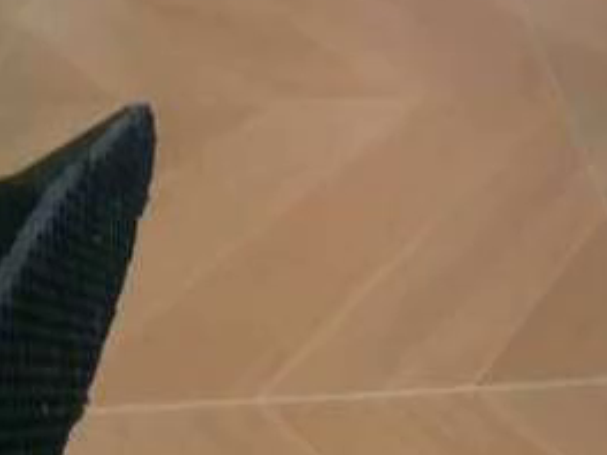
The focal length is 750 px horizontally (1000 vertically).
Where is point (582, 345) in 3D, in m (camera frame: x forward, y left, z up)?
(0.741, -0.287, -0.091)

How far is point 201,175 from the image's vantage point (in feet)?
3.052

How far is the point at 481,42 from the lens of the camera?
111.9cm

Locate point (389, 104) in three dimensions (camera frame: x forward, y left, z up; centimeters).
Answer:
(101.4, -12.2, 12.9)

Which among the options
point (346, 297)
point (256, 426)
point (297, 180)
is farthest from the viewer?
point (297, 180)

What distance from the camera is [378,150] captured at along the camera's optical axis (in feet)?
3.117

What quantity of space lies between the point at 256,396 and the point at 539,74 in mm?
589

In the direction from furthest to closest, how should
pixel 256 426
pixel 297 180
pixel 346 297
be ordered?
pixel 297 180
pixel 346 297
pixel 256 426

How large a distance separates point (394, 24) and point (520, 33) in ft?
0.663

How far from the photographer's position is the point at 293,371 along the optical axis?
2.429ft

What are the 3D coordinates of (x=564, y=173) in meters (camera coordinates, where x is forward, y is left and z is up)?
(0.912, -0.334, 0.051)

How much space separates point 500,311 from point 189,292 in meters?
0.327

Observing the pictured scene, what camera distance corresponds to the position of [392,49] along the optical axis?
43.73 inches

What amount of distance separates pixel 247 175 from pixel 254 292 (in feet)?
0.519

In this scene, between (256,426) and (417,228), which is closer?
(256,426)

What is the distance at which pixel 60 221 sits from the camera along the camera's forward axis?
0.295ft

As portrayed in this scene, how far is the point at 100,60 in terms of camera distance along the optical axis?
3.642ft

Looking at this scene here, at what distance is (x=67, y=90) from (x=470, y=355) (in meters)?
0.631

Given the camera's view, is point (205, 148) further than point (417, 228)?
Yes

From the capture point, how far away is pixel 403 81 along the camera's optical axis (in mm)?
1054

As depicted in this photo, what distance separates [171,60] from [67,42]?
166 mm

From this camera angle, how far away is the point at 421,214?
2.859ft
